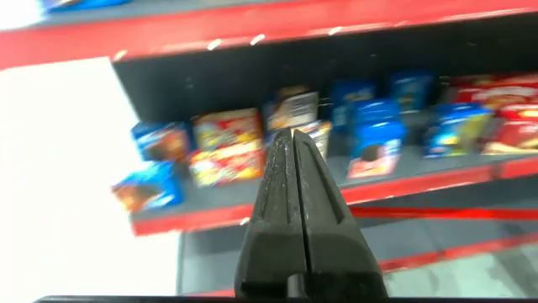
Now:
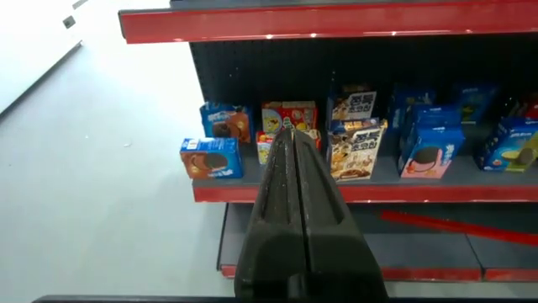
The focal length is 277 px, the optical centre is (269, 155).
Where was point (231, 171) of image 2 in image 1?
[170, 196]
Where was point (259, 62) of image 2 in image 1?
[190, 73]
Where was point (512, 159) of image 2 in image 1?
[453, 145]
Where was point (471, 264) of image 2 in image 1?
[430, 248]
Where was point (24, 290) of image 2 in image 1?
out of view
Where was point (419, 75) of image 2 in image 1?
[356, 70]
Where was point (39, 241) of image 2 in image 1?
out of view
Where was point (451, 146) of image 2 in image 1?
[395, 140]
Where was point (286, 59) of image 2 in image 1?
[218, 67]
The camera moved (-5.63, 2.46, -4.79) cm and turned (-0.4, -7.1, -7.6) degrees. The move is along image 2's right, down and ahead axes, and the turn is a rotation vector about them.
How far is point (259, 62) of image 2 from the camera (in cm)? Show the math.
Match in image 1: (190, 73)
Lens distortion: small
Without the rotation = (190, 73) rotated by (0.4, 7.1, 7.6) degrees = (237, 66)
Parallax in x = 237 - 259 = -22 px
Pixels from centre = 237 - 269 = -32 px
Depth = (focal length * move right - pixels from centre * move ahead) / parallax = (277 * (-5.63) - (-32) * (-4.79)) / (-22) = (-1559.51 - 153.28) / (-22) = -1712.79 / (-22) = 77.9 cm
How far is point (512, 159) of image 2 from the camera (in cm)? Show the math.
Match in image 1: (453, 145)
Lens distortion: small
Without the rotation = (453, 145) rotated by (0.4, 7.1, 7.6) degrees = (507, 171)
Parallax in y = 171 - 159 = 12 px
Pixels from centre = 171 - 155 = 16 px
Depth = (focal length * move down - pixels from centre * move ahead) / parallax = (277 * 2.46 - 16 * (-4.79)) / 12 = (681.42 - (-76.64)) / 12 = 758.06 / 12 = 63.2 cm
